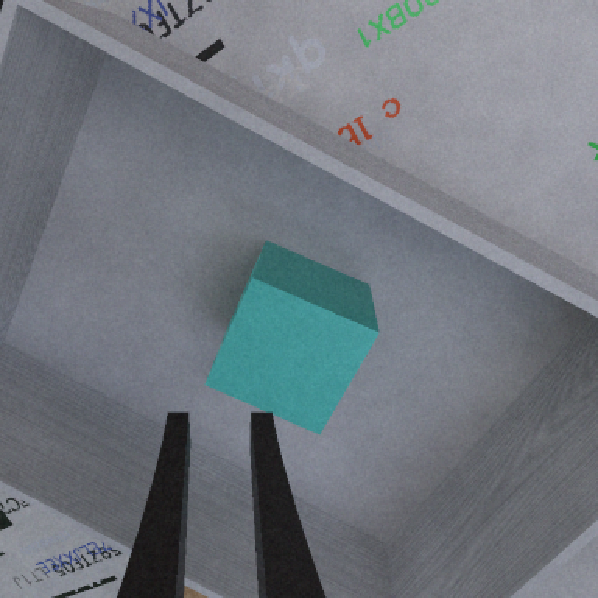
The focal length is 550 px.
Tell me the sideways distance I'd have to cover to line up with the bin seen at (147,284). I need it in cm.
3.7 cm left
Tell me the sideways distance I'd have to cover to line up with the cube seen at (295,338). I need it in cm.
3.1 cm right
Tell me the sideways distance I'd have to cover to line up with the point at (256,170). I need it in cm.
1.7 cm right
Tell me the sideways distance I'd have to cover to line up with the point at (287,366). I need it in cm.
2.8 cm right
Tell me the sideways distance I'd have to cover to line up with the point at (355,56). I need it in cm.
5.8 cm right
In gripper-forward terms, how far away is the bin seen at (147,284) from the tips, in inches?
about 5.7 in
